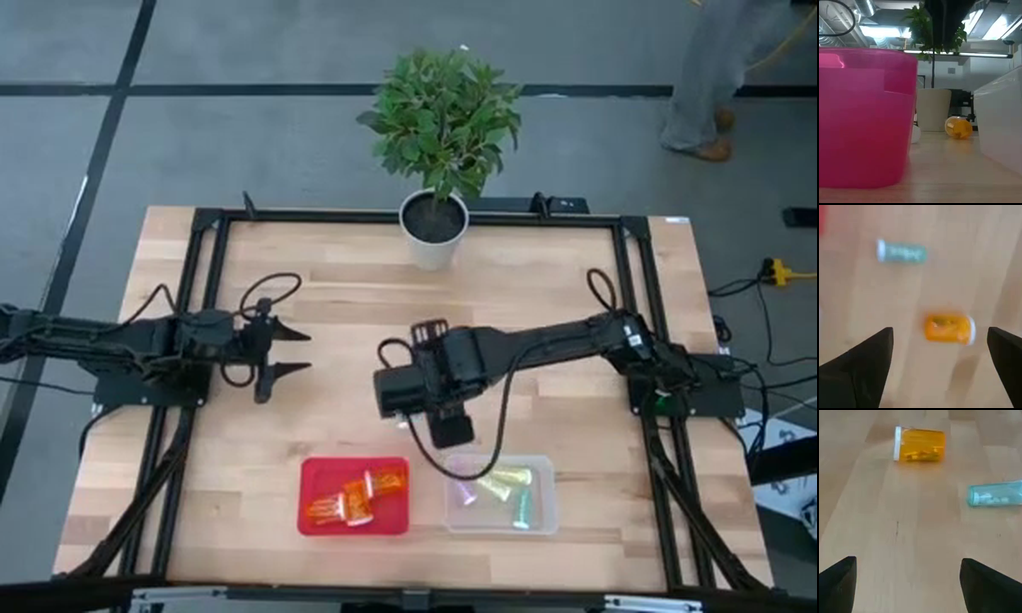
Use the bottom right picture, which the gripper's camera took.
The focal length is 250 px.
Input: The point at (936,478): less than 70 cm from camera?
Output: yes
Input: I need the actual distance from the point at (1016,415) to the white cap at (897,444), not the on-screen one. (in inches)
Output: My estimate is 11.5 in.
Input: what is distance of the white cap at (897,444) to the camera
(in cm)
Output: 34.5 cm from the camera.
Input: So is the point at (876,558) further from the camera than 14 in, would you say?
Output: no
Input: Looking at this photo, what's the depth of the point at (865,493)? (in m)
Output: Close to 0.298 m.
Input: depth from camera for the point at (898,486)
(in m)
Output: I'd say 0.313 m.
